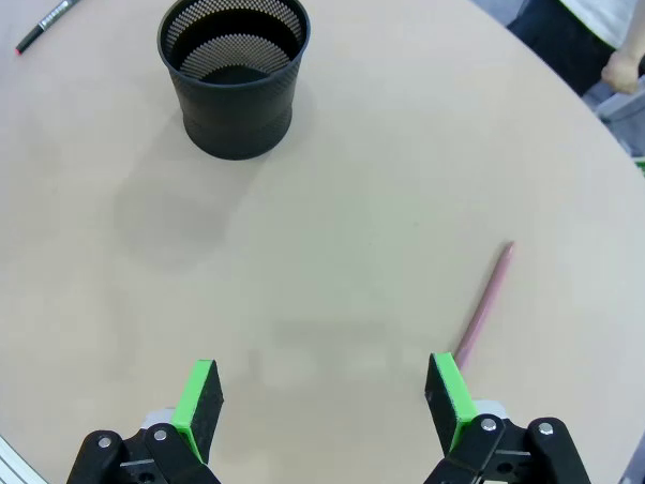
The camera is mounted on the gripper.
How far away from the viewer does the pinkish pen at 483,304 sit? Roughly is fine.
280 mm
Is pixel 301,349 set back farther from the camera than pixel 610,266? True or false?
false
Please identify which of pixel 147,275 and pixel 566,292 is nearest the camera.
pixel 147,275
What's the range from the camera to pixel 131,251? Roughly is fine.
248 mm
